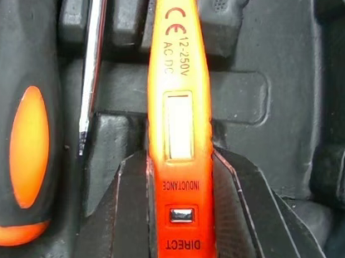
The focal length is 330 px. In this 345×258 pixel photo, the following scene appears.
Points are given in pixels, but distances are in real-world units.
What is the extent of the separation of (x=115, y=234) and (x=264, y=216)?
3.0cm

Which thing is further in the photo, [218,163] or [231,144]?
[231,144]

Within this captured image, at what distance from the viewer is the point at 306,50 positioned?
0.122 metres

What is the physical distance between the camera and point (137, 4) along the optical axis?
0.100 meters

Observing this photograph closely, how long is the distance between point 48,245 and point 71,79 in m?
0.056

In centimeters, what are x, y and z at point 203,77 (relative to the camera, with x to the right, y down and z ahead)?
(0.9, -1.5, 9.6)

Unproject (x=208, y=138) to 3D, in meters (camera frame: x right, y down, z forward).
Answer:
(0.010, 0.003, 0.095)

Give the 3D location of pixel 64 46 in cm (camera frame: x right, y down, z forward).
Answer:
(-3.4, -2.6, 10.3)

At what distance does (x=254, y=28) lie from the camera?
0.119m

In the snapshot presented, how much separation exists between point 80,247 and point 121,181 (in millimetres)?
21

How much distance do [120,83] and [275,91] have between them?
0.182 ft

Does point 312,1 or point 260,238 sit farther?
point 312,1

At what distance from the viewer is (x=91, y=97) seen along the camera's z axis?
101mm

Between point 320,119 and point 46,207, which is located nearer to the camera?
point 46,207

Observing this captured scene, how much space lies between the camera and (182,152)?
9.2 cm

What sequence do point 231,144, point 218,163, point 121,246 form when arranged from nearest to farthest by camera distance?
point 121,246
point 218,163
point 231,144

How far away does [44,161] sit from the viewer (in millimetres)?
92

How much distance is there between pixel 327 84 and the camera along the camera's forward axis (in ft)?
0.387

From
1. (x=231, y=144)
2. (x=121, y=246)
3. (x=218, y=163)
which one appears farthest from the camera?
(x=231, y=144)

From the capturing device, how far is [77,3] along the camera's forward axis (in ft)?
0.325

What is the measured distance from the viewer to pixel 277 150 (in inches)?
4.66

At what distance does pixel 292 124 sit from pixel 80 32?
79 millimetres
